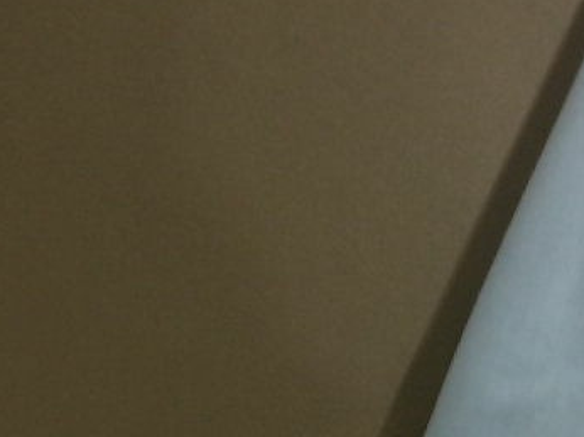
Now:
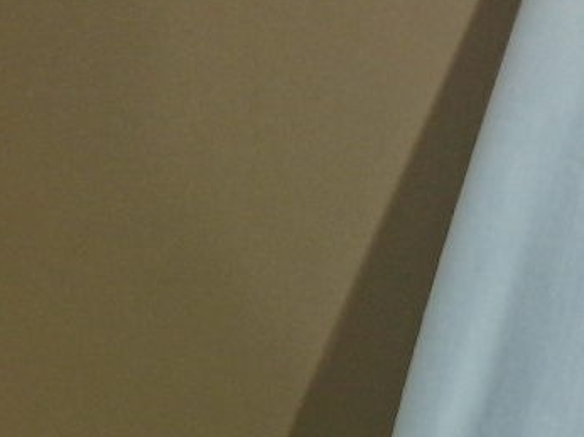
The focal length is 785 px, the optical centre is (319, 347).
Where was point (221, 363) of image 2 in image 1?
[232, 308]
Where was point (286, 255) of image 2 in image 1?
[321, 182]
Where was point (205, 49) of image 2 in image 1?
out of view
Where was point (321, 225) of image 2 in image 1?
[367, 149]
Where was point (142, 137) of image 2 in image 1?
[156, 18]
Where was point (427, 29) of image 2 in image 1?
out of view
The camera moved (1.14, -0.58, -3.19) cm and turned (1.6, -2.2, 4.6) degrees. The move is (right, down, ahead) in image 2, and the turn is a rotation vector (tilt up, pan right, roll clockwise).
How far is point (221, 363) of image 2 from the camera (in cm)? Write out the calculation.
Same point in image 1: (232, 308)
Lens distortion: small
Corrected for the turn = (232, 308) rotated by (-1.6, 2.2, -4.6) degrees = (260, 336)
Disparity in x = 260 - 221 = 39 px
Pixels from centre = 260 - 319 = -59 px
Depth = (focal length * move right - pixels from centre * move ahead) / disparity = (785 * 1.14 - (-59) * (-3.19)) / 39 = (894.9 - 188.21) / 39 = 706.69 / 39 = 18.1 cm
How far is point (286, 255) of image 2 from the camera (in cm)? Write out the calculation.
Same point in image 1: (321, 182)
Lens distortion: small
Corrected for the turn = (321, 182) rotated by (-1.6, 2.2, -4.6) degrees = (339, 204)
Disparity in x = 339 - 286 = 53 px
Pixels from centre = 339 - 319 = 20 px
Depth = (focal length * move right - pixels from centre * move ahead) / disparity = (785 * 1.14 - 20 * (-3.19)) / 53 = (894.9 - (-63.8)) / 53 = 958.7 / 53 = 18.1 cm
